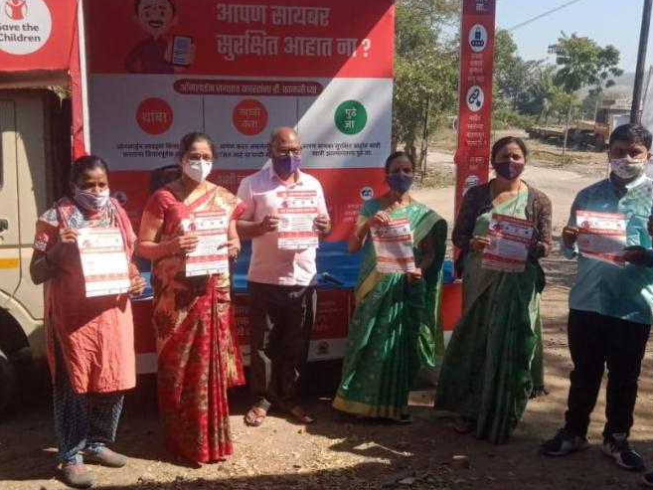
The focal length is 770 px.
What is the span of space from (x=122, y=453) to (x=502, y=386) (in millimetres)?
2199

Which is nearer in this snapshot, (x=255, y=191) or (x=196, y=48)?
(x=255, y=191)

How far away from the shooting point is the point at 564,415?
510cm

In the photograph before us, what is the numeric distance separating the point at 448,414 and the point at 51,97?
3211 mm

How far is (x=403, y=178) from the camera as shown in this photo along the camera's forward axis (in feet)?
14.6

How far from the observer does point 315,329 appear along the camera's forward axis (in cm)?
513

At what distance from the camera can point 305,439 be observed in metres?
4.60

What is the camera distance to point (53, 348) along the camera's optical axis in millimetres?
3830

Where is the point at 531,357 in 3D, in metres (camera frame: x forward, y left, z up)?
(4.34, -1.15, -0.63)

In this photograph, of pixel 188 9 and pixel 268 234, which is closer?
pixel 268 234

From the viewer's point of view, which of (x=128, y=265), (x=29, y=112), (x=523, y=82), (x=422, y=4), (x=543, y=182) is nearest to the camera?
(x=128, y=265)

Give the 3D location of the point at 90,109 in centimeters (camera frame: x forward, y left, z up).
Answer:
(544, 168, 96)

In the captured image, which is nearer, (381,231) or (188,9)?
(381,231)

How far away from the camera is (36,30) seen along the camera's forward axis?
4.43m

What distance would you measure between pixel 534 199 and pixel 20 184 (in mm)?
3016

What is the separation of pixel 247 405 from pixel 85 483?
5.00 feet

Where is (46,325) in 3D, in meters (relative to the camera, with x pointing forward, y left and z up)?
(3.86, 1.42, -0.41)

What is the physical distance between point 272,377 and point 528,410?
5.72 ft

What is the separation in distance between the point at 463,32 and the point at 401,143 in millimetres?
16829

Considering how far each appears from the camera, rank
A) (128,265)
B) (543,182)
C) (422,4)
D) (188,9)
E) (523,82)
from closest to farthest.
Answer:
(128,265) < (188,9) < (543,182) < (422,4) < (523,82)

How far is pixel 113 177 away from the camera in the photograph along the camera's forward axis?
5.58 metres

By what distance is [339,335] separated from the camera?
5.19m

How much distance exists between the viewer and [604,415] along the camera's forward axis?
513 cm
